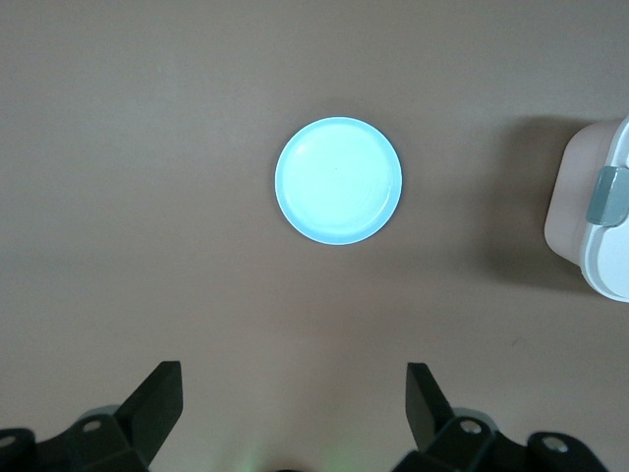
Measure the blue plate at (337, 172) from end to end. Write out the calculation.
Physical size ≈ 18.6 cm
Endpoints: (338, 117), (338, 244)
Size in the image = 244 - 117 = 127 px
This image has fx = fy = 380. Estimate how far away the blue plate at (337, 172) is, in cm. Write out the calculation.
Distance = focal length * physical size / size in the image = 380 * 18.6 / 127 = 55.7 cm
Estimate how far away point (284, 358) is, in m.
0.644
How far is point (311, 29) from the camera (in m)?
0.532
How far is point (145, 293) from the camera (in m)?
0.626
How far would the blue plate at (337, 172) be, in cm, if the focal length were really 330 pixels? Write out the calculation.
Distance = focal length * physical size / size in the image = 330 * 18.6 / 127 = 48.3 cm
